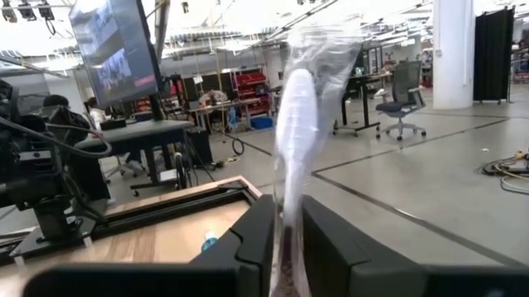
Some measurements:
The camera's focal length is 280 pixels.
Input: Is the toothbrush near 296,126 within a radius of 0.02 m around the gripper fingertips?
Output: no
